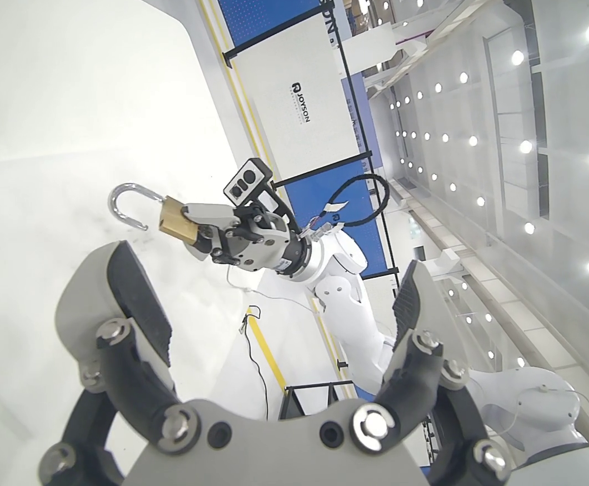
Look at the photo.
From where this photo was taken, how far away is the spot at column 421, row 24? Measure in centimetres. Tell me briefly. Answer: 721.2 cm.
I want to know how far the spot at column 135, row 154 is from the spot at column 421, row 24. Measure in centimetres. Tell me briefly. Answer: Looks like 978.5 cm.
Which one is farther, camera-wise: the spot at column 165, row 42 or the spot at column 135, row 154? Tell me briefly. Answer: The spot at column 165, row 42, by depth.
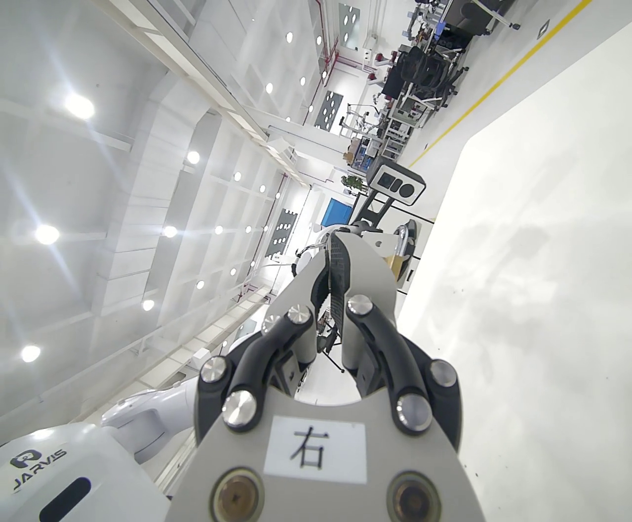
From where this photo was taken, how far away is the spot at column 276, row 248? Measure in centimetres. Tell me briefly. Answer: 679.6 cm.
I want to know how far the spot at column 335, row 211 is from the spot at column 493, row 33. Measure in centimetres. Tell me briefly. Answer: Looks like 318.3 cm.
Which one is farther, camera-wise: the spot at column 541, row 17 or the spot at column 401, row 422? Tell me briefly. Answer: The spot at column 541, row 17, by depth.
